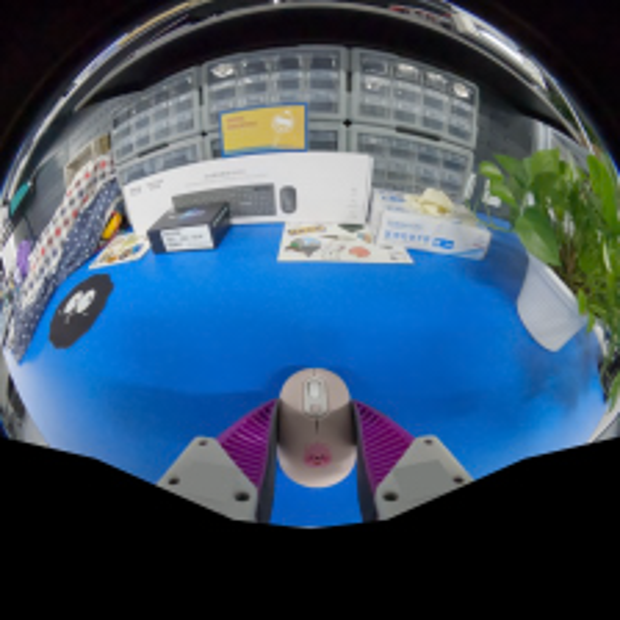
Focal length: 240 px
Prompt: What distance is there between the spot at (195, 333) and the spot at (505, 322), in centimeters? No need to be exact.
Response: Roughly 41 centimeters in a straight line.

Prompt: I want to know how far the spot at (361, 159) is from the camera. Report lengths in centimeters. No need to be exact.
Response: Maybe 35 centimeters.

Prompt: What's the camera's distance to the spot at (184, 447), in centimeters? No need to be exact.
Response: The camera is 16 centimeters from the spot at (184, 447).

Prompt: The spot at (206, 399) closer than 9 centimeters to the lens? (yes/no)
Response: No.

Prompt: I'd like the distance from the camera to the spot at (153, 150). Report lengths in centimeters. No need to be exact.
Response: Roughly 37 centimeters.

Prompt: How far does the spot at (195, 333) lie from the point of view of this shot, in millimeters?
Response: That's 257 millimeters.

